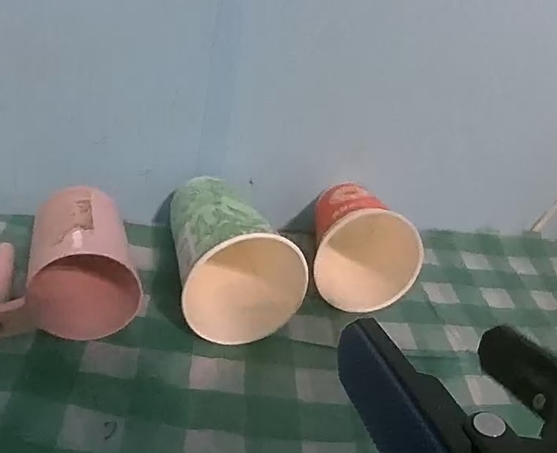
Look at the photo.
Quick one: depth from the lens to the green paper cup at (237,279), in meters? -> 0.371
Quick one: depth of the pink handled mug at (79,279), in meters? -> 0.325
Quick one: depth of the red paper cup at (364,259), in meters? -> 0.438
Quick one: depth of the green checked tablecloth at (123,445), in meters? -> 0.243
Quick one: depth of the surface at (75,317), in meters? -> 0.306
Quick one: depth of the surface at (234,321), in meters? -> 0.344
